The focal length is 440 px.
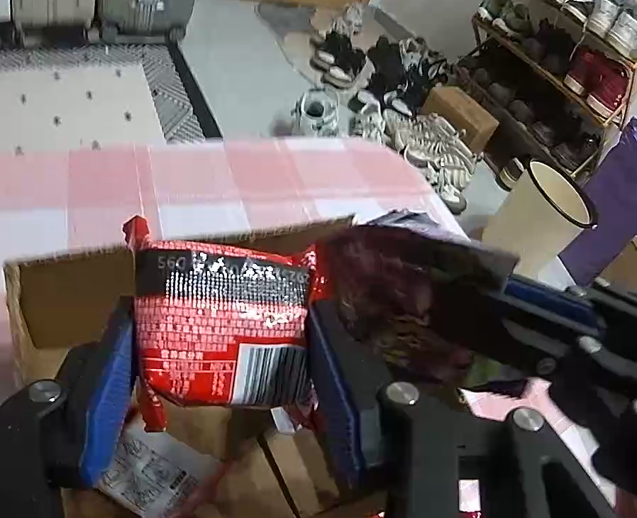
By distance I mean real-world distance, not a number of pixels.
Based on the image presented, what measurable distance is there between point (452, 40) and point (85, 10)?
5.379ft

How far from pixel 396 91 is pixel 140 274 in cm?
156.5

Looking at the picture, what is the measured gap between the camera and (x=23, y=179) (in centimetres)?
30.8

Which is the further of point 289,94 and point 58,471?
point 289,94

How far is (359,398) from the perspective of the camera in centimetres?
8.9

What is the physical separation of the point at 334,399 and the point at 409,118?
149.8cm

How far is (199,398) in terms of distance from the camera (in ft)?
0.338

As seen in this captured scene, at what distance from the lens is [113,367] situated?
88 millimetres

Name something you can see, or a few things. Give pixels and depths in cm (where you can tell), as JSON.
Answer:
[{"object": "red snack packet", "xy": [221, 320], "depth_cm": 10.8}, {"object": "cream bin", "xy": [544, 213], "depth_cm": 99.9}, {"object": "open cardboard box", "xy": [69, 299], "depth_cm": 19.5}, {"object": "purple bag", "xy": [402, 291]}, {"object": "shoe rack", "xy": [572, 15], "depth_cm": 107.6}]

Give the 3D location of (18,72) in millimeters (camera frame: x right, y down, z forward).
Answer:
(-896, -552, 1002)

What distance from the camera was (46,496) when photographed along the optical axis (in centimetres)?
5.1

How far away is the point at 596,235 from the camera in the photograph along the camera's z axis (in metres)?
1.221

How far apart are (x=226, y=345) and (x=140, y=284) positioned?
0.027m

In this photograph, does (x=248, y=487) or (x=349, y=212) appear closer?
(x=248, y=487)

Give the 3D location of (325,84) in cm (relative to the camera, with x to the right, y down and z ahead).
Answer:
(4.0, -62.6, 150.3)

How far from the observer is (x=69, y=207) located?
0.312 meters

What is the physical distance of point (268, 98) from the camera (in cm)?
132.7

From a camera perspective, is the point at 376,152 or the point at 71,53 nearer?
the point at 376,152
